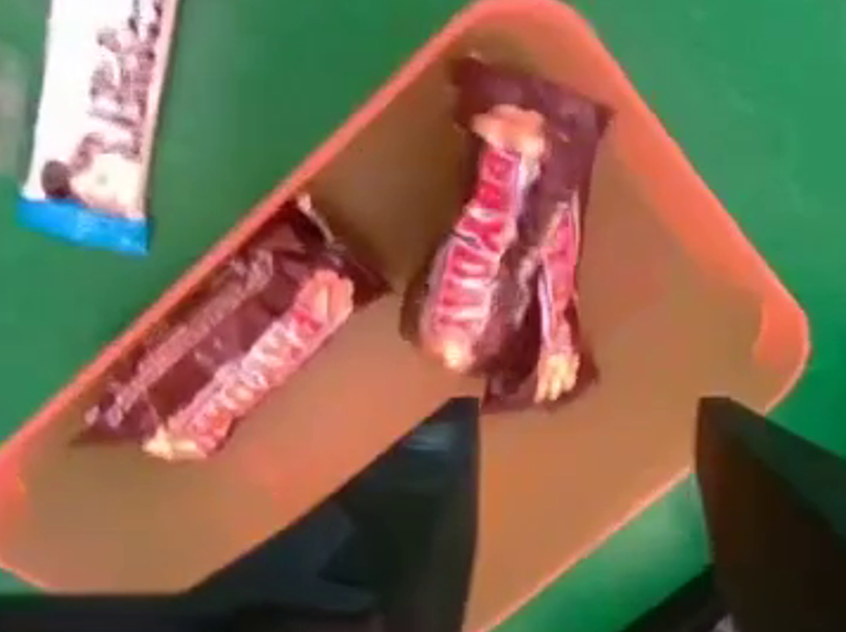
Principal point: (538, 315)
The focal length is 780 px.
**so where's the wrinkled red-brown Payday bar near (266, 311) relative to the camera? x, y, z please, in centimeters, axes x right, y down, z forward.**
-7.3, 0.0, 21.0

